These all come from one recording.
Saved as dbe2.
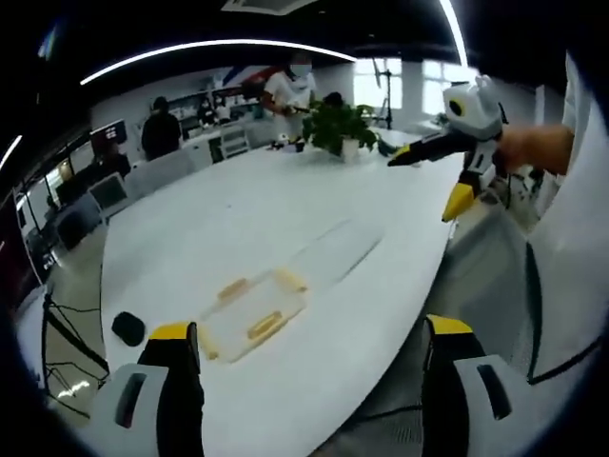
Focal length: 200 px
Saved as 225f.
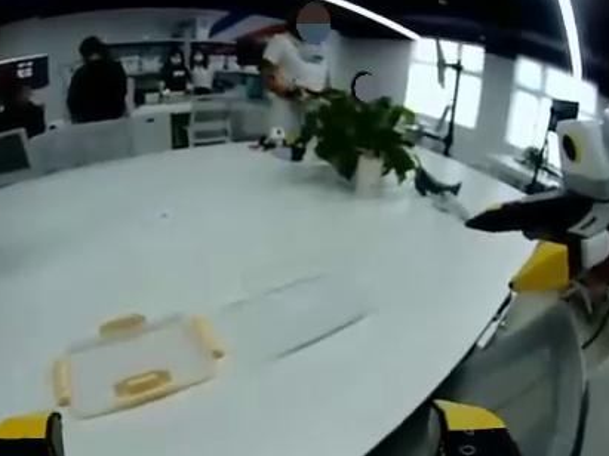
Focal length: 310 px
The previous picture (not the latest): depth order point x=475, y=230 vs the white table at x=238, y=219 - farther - The white table at x=238, y=219
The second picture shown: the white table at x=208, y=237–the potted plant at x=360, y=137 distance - 51.3 centimetres
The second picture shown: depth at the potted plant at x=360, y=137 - 84.3 centimetres
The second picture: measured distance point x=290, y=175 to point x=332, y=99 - 27.3 centimetres
